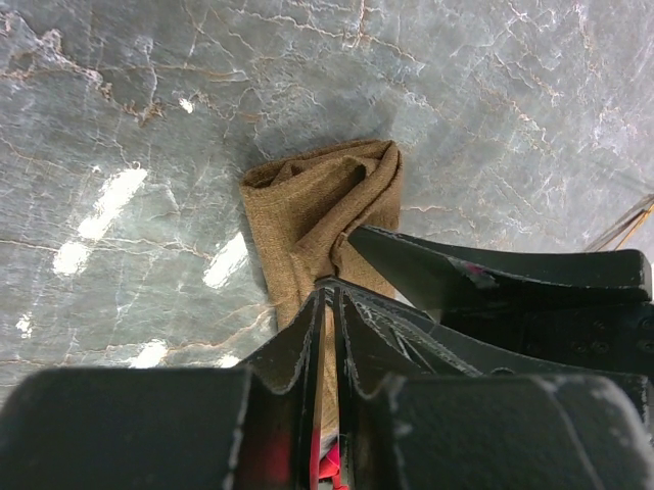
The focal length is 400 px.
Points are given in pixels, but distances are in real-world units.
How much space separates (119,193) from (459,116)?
0.182m

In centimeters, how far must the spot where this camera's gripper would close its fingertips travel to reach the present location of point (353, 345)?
5.7

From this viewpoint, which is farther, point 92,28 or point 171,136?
point 171,136

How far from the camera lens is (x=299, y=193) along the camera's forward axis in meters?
0.184

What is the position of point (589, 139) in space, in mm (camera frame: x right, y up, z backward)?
(218, 91, -337)

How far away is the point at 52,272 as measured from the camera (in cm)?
15.5

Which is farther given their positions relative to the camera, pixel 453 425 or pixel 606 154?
pixel 606 154

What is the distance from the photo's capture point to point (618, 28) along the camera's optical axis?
266mm

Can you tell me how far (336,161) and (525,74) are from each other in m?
0.144

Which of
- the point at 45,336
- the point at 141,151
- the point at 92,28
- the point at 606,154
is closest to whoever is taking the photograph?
the point at 92,28

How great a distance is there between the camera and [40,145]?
12.9 centimetres

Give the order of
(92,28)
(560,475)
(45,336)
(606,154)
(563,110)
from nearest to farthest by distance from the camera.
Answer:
(560,475), (92,28), (45,336), (563,110), (606,154)

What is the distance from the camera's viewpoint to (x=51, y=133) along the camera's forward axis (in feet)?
0.422

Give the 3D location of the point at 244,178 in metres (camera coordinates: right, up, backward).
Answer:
(-0.039, 0.030, -0.176)

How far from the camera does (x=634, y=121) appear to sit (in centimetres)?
36.6

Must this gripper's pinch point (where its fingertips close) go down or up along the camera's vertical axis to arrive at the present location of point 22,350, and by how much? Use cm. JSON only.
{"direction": "down", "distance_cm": 2.5}

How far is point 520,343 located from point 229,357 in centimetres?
16.3

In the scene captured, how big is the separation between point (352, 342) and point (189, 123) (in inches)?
4.20

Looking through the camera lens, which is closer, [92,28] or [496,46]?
[92,28]

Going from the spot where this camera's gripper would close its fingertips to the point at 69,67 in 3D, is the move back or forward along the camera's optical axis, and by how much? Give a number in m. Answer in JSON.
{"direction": "back", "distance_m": 0.028}

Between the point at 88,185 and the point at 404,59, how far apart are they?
0.145 meters

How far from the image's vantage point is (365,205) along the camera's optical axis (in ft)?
0.635

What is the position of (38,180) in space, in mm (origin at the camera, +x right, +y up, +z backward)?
(-100, 23, -134)

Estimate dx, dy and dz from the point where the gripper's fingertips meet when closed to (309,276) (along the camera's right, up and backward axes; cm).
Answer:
(-1.0, 0.4, -5.6)

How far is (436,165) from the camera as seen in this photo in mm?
246

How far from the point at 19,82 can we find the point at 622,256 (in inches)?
8.69

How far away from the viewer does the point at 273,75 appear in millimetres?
158
